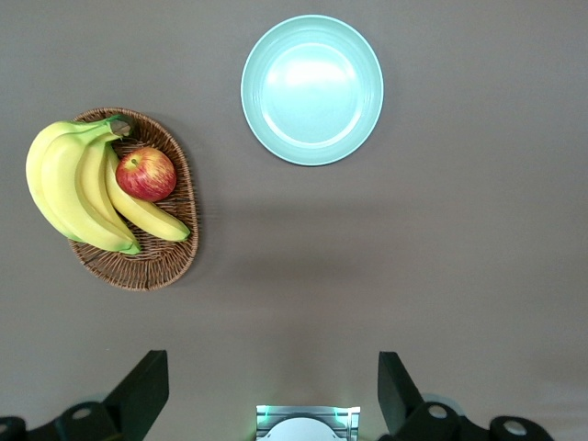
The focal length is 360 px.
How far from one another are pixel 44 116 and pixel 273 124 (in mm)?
343

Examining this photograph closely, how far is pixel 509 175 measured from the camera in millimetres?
547

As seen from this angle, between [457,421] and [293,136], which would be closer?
[457,421]

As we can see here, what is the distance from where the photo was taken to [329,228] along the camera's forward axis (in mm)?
572

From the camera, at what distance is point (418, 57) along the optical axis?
0.50 m

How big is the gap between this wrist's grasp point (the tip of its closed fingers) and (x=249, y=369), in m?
0.53

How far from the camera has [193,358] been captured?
64.2 centimetres

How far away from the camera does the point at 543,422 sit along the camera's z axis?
0.68 meters

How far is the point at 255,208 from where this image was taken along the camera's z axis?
0.56m

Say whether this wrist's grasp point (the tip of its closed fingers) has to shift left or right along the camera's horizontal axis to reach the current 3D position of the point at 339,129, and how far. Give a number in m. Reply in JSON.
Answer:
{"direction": "right", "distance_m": 0.073}

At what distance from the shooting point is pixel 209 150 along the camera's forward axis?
539 millimetres

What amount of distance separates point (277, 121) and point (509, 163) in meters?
0.36

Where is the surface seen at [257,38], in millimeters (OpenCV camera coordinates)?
(-55, -262, 497)

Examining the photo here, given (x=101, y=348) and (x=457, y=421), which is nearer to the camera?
(x=457, y=421)

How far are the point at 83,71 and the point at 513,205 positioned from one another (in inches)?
26.78

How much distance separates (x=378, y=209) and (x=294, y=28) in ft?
0.94

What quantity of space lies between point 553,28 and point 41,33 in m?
0.71

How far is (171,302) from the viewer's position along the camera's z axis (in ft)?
2.00

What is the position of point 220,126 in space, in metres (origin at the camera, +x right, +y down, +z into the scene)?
(-0.114, -0.146, 0.529)

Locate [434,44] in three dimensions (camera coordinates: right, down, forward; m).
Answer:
(0.193, -0.253, 0.497)

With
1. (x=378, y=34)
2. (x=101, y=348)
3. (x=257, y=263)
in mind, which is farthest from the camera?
(x=101, y=348)

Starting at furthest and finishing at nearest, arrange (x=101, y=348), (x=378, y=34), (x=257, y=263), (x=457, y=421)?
(x=101, y=348), (x=257, y=263), (x=378, y=34), (x=457, y=421)

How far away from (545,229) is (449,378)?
1.019 ft

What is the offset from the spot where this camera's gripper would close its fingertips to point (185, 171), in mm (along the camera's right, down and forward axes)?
(-151, -139, 350)

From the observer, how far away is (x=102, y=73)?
0.51 metres

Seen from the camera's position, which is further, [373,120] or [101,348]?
[101,348]

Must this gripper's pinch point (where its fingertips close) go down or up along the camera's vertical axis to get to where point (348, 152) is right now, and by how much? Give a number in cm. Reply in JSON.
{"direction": "up", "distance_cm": 16.7}
